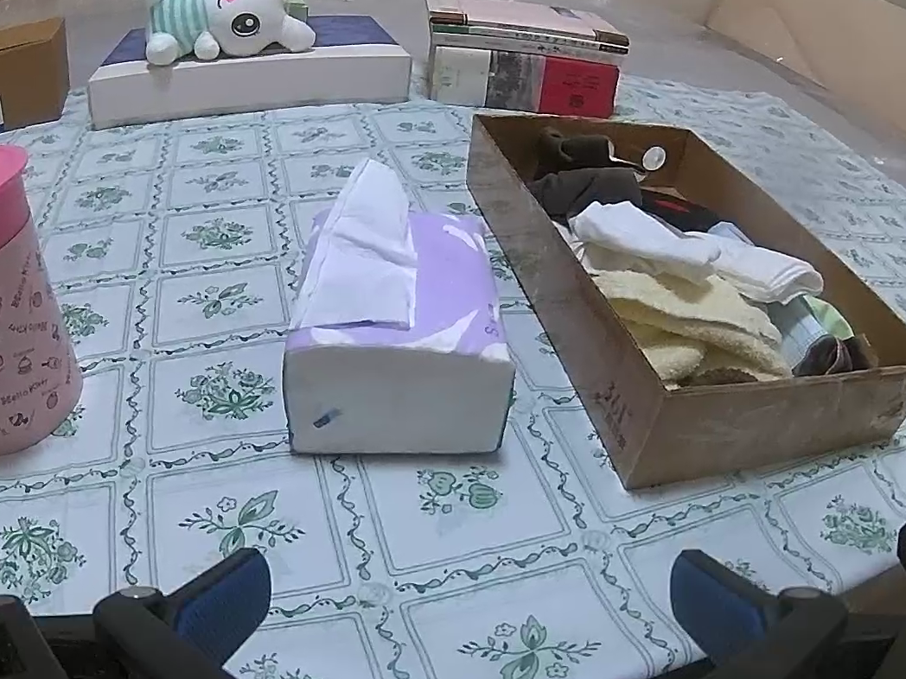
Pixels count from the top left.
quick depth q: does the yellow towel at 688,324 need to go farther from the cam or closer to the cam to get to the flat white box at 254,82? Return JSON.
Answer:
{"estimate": "farther"}
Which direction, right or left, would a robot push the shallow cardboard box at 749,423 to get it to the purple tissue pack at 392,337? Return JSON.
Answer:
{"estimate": "left"}
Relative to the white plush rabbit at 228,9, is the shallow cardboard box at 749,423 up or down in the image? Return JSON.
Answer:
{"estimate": "down"}
